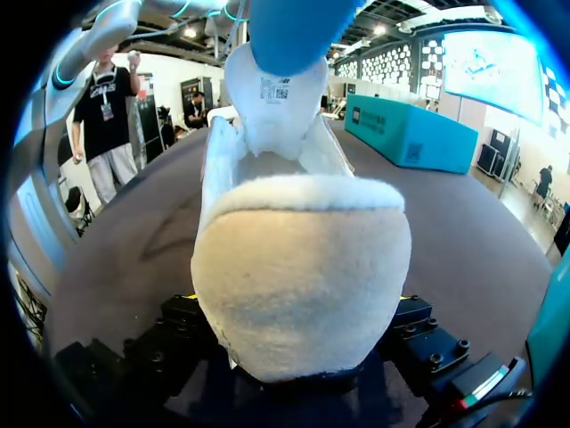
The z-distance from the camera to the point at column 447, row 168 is 36.3 cm.
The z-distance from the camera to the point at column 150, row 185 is 29.3 cm.
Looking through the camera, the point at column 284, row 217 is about 5.1 cm away.
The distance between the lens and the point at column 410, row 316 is 6.4 cm.
